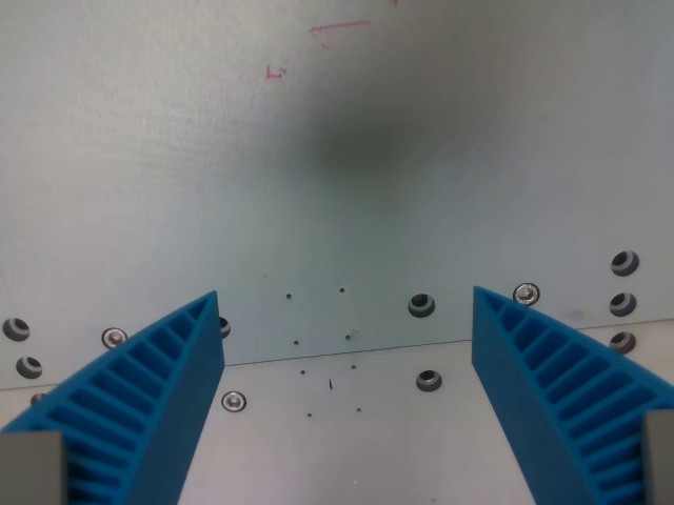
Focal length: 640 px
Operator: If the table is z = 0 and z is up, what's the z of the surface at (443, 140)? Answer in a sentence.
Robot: Its height is 0.0 centimeters.
